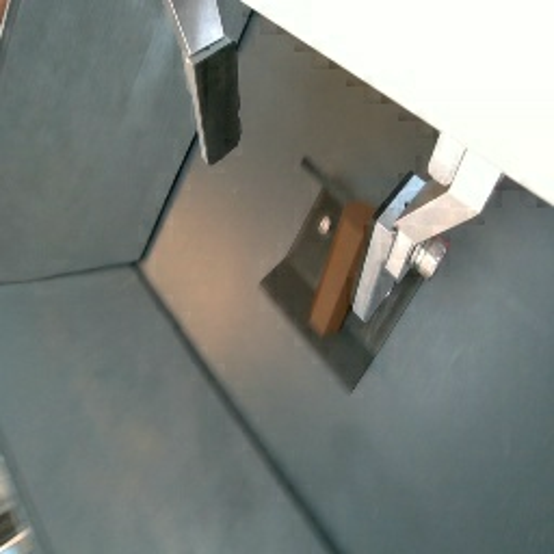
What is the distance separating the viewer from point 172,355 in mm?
419

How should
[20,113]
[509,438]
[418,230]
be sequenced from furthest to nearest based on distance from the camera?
[20,113] → [509,438] → [418,230]

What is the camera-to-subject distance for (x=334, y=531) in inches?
13.78

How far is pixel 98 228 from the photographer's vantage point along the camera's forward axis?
17.34 inches

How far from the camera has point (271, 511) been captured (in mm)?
353

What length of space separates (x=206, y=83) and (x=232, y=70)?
13 mm

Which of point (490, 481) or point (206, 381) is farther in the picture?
point (206, 381)

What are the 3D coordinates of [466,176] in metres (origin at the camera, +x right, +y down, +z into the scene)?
(0.052, -0.020, 0.089)

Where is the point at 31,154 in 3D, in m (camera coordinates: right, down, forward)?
(-0.285, -0.109, 0.397)

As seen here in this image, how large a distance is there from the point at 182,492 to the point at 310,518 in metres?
0.138

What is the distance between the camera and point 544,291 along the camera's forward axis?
272 mm

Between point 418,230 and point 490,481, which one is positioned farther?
point 490,481

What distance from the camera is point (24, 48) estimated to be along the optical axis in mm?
361

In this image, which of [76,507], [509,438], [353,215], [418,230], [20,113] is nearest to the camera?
[418,230]

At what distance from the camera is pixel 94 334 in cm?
42.3

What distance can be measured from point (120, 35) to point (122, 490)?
36.9 cm

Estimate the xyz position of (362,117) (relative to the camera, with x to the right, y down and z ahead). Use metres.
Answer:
(0.091, -0.119, 0.336)

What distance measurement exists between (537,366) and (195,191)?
0.375 m

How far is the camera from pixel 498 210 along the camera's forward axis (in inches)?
11.23

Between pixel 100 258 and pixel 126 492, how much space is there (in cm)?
23.0

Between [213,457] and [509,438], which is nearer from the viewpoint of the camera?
[509,438]

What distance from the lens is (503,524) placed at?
11.20 inches

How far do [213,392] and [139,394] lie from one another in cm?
8.6
